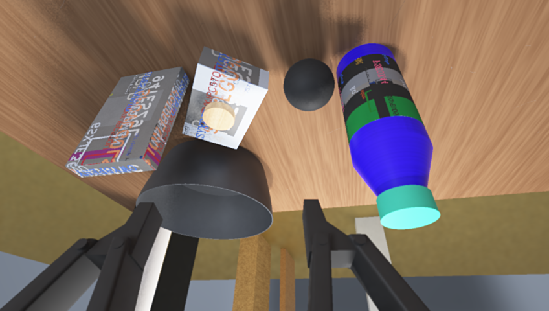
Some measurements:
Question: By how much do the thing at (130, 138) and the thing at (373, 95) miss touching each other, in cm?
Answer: 13.5

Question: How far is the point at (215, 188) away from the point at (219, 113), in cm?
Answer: 19.6

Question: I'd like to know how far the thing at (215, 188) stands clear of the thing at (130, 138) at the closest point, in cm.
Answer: 6.7

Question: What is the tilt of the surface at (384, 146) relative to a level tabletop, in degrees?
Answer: 67

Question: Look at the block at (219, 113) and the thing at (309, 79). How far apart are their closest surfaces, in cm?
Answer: 1.3

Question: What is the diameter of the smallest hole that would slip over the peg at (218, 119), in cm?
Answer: 2.9

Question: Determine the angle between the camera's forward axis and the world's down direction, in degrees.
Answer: 53

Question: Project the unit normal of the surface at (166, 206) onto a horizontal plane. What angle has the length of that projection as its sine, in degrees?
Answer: 79

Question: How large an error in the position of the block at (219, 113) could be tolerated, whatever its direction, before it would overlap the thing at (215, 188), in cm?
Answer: 1.7

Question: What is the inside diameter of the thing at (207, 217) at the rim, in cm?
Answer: 16.4

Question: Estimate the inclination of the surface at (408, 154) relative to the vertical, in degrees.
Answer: 23

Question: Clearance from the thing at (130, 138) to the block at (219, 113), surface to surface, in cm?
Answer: 0.5

